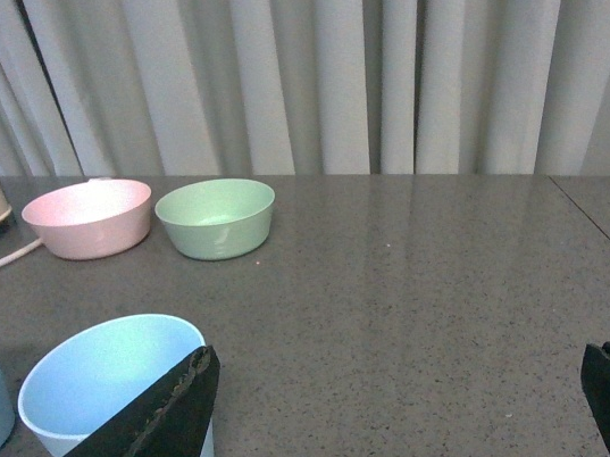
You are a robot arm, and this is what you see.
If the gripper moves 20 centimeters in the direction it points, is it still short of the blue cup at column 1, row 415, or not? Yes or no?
No.
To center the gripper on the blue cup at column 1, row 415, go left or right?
Left.
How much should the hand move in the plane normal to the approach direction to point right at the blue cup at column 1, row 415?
21.5 centimeters left, then 14.5 centimeters down.
